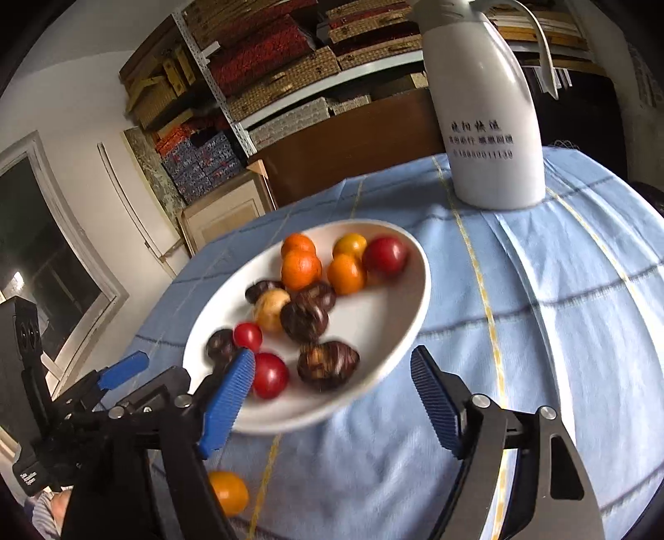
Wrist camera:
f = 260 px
What distance is the small red fruit located at (248, 335) from the camera at (centimetres)? Use a full sentence.
The distance between the camera and the small red fruit located at (248, 335) comes out to 22.2cm.
Is the point at (337, 160) nearer to the point the photo was taken from than the white thermos jug located at (486, 108)? Reply YES or NO.
NO
So how far away from us is the point at (322, 333) in this picture (centimetres)? Use a full sentence.
The distance from the camera to the point at (322, 333) is 20.2cm.
Is the point at (174, 90) nearer to the camera than the larger red fruit located at (385, 256), or the other way round? Use a full sentence.
For the larger red fruit located at (385, 256) versus the point at (174, 90), closer to the camera is the larger red fruit located at (385, 256).
